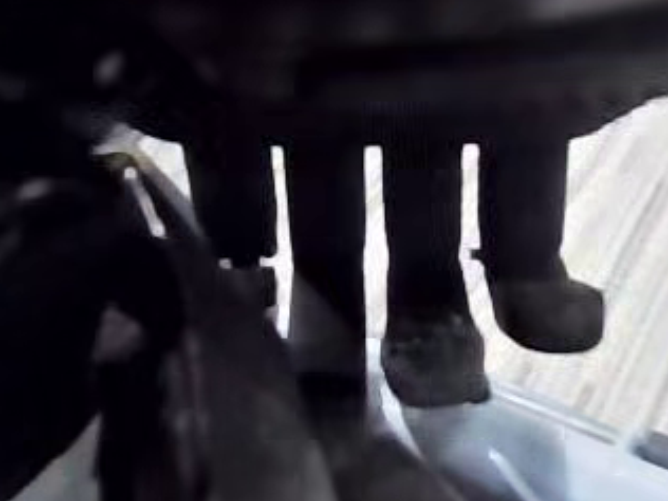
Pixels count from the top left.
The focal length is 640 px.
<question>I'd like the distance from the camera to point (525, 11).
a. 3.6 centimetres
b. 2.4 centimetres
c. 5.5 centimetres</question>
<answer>c. 5.5 centimetres</answer>
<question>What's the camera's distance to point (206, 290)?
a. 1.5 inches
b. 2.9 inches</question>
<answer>b. 2.9 inches</answer>
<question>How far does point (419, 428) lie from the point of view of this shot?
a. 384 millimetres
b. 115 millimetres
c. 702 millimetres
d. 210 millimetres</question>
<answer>b. 115 millimetres</answer>
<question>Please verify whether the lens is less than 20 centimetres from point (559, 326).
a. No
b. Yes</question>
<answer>b. Yes</answer>
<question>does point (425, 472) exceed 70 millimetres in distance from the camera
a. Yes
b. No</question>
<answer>a. Yes</answer>
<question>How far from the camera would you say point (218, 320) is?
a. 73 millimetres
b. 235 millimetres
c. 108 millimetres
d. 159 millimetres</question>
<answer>a. 73 millimetres</answer>
